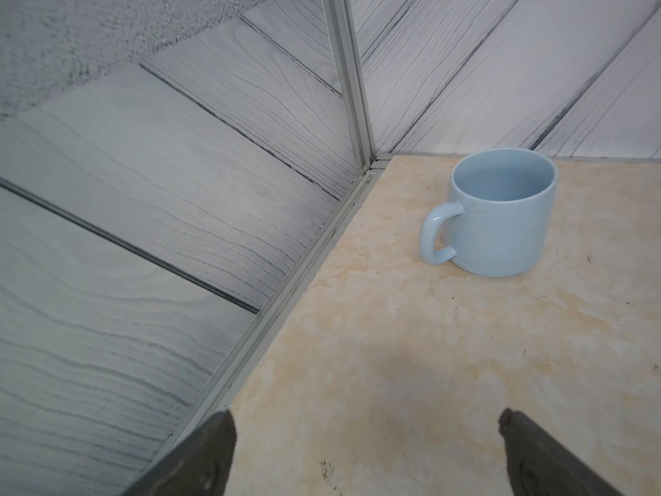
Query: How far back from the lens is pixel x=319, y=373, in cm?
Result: 25.4 cm
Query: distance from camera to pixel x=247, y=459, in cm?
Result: 22.3 cm
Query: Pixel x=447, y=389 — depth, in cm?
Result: 21.0 cm
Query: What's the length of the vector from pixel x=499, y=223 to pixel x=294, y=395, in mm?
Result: 228 mm
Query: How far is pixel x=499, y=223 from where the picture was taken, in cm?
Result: 22.6 cm
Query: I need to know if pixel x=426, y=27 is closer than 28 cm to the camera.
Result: no
